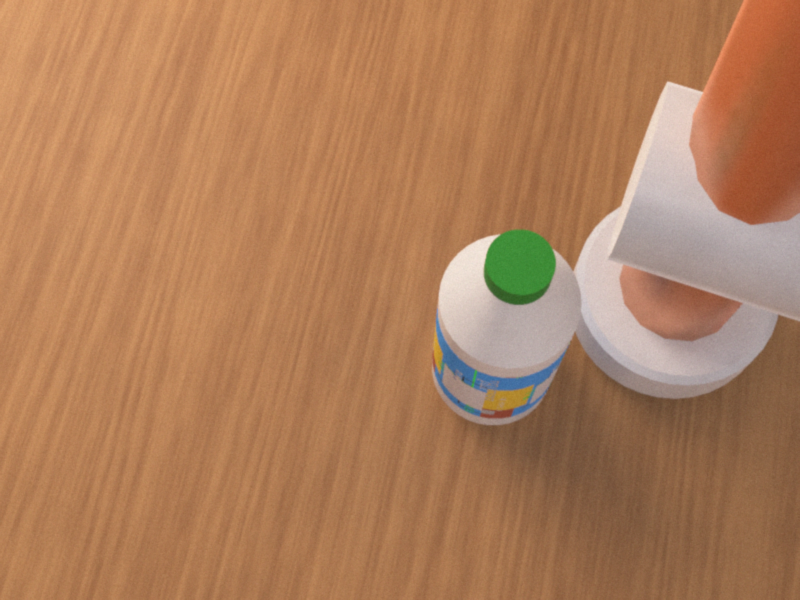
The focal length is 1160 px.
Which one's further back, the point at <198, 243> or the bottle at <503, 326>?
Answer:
the point at <198, 243>
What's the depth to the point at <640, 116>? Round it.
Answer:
69cm
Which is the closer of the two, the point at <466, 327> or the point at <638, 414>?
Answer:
the point at <466, 327>
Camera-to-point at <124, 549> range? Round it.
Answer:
61cm
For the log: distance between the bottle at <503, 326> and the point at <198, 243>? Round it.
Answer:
23cm
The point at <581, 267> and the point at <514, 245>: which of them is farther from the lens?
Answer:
the point at <581, 267>
